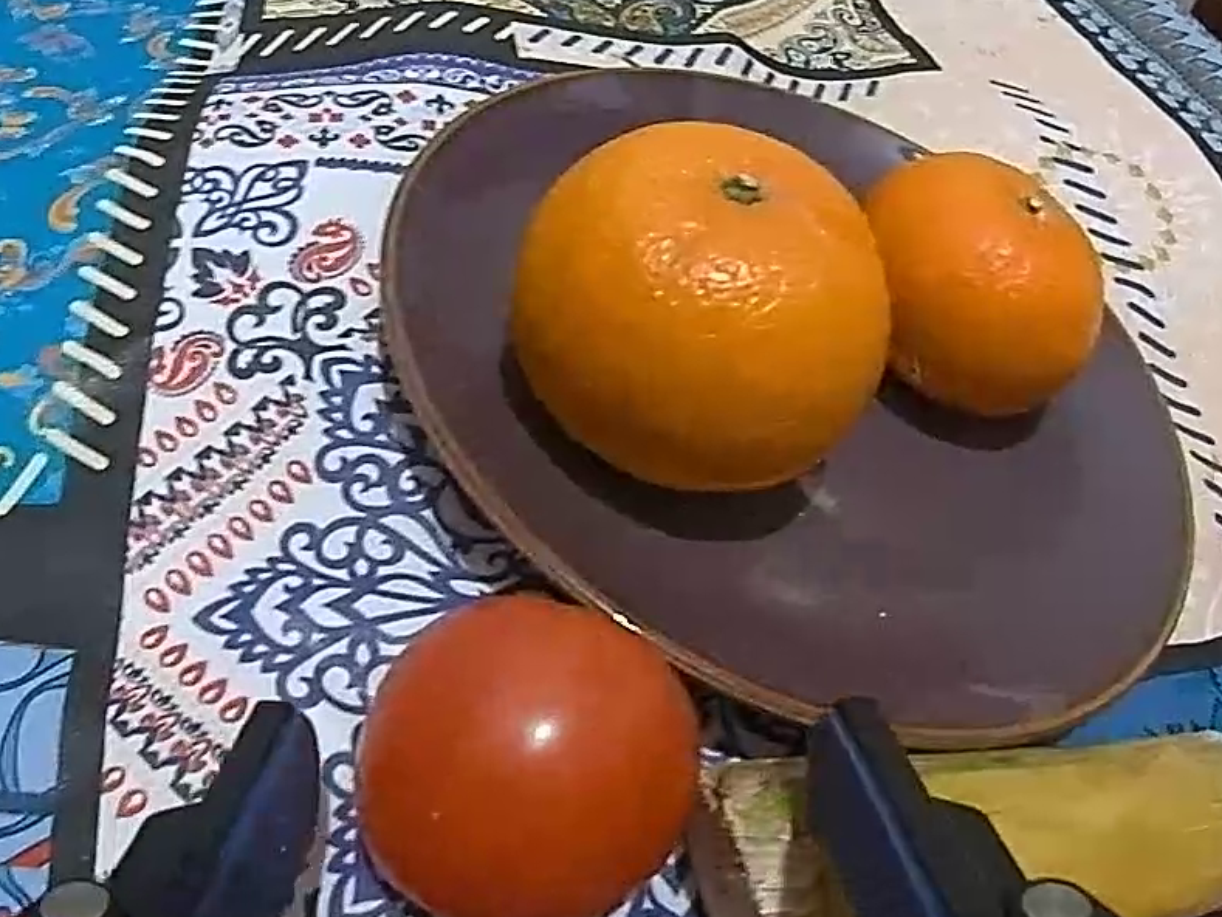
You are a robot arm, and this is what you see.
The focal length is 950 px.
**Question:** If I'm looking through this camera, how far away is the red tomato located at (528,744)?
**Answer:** ~4.2 in

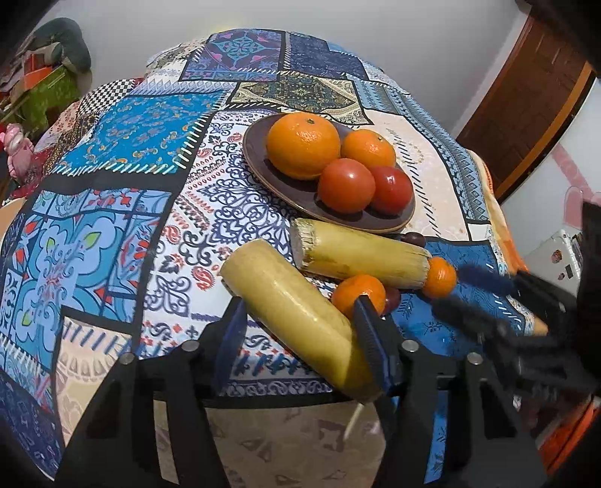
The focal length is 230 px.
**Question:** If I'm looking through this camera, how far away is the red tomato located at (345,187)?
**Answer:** ~6.7 in

